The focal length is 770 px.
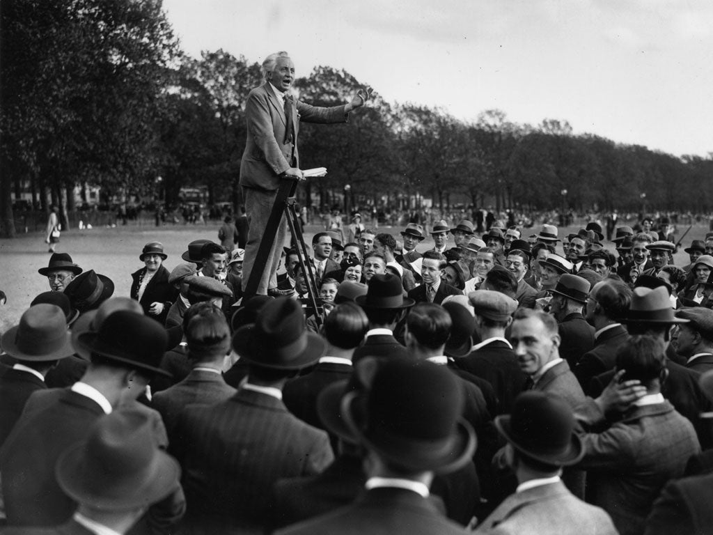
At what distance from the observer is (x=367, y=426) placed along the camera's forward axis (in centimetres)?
240

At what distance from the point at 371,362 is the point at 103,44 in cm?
3451

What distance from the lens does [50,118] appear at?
32.5 metres

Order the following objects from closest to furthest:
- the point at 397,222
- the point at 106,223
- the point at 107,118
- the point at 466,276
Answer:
the point at 466,276
the point at 107,118
the point at 106,223
the point at 397,222

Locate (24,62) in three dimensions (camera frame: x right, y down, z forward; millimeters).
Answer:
(-13350, -8234, 30766)

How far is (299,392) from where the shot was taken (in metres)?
4.25

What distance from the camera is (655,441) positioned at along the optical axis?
383 centimetres

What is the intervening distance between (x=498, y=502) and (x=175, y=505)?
2.27m

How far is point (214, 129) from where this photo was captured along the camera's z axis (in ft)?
226

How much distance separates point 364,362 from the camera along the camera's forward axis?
267cm

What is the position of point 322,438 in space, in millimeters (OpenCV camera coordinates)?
(-147, 744, 3336)

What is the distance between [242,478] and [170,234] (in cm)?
4252

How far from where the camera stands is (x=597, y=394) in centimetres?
493

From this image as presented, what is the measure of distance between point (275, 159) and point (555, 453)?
15.0ft

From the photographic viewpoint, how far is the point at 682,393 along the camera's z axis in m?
4.68

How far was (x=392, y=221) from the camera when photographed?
67.1m

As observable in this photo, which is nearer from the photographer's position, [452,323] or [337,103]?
[452,323]

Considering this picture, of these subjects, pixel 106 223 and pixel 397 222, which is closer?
pixel 106 223

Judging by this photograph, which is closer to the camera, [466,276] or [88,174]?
[466,276]

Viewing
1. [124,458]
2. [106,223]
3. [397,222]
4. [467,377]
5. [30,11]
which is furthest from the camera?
[397,222]

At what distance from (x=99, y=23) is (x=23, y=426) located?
33896 mm

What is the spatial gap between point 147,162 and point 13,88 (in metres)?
8.78

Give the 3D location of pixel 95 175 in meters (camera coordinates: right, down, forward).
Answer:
(-12.73, -4.46, 37.31)
